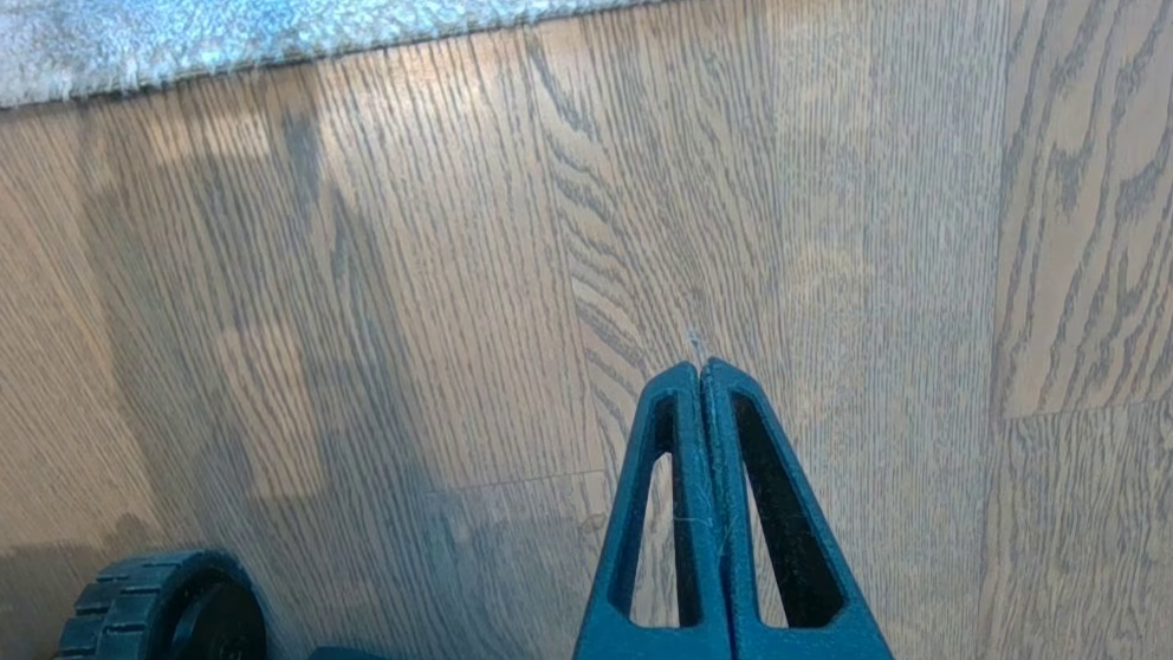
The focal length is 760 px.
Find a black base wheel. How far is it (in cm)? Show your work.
Pixel: (166, 636)
Opposite edges: (64, 625), (263, 625)
Span in pixels = 263 - 64 = 199 px
True span ≈ 12.3 cm
Depth = focal length × true span / span in pixels = 760 × 12.3 / 199 = 47.0 cm
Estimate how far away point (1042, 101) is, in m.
0.407
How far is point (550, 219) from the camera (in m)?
0.439
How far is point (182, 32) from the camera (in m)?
0.389
